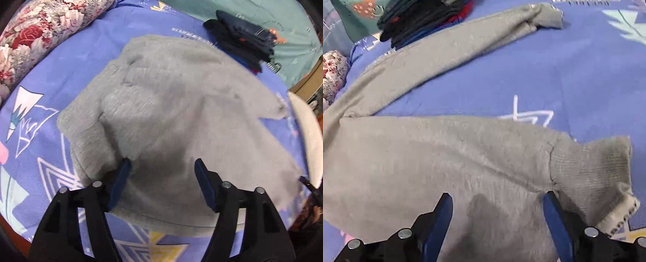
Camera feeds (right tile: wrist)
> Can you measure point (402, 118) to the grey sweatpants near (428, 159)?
9.9 cm
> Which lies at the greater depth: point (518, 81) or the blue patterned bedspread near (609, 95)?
point (518, 81)
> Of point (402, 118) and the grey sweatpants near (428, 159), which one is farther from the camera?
point (402, 118)
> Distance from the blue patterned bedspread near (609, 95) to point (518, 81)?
11.1 cm
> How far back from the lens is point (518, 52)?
27.4 cm
